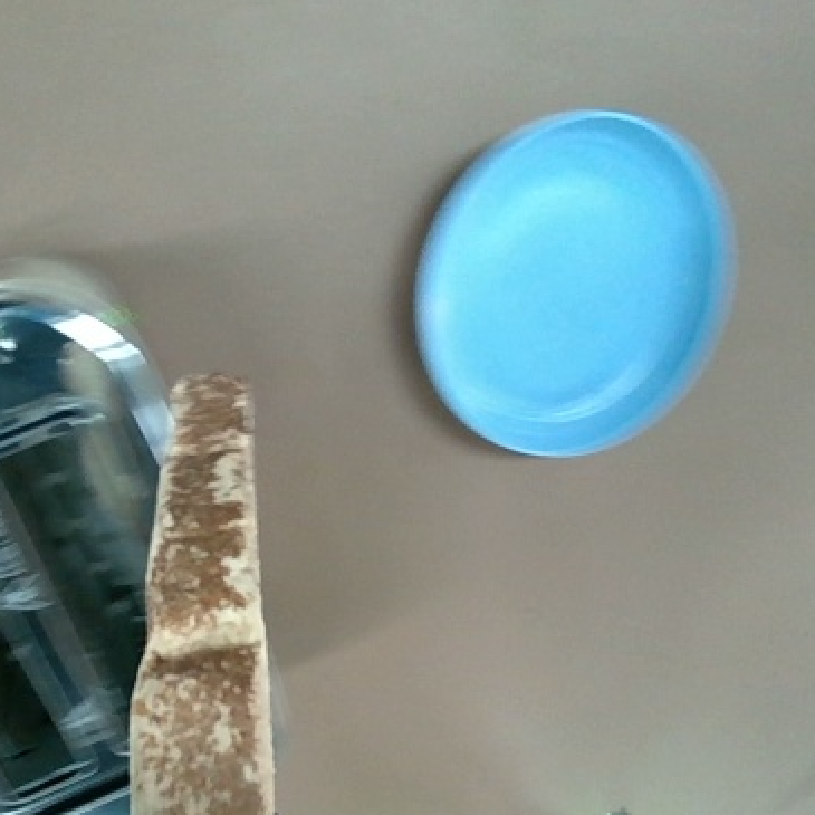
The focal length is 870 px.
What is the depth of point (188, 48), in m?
0.435
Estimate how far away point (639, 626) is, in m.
0.645
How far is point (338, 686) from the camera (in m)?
0.598
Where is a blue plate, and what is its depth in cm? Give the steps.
Position in the image: (577, 260)
Opposite edges: (574, 112), (574, 454)
Size in the image = 454 - 112 = 342 px
Physical size ≈ 20.0 cm
Depth = focal length * physical size / size in the image = 870 * 20.0 / 342 = 50.9 cm
